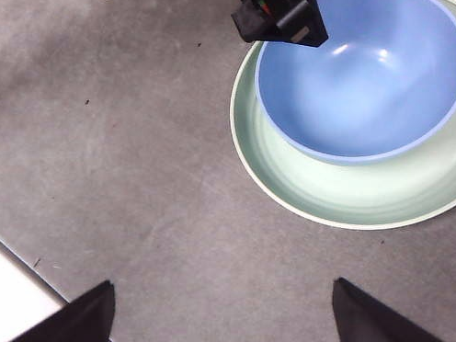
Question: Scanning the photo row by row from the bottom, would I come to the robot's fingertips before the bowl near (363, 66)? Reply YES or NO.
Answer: YES

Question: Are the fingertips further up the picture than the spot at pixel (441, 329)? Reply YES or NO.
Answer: YES

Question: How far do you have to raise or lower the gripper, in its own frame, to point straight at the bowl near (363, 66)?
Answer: 1.8 in up

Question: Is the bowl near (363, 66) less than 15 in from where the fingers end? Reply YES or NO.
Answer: YES

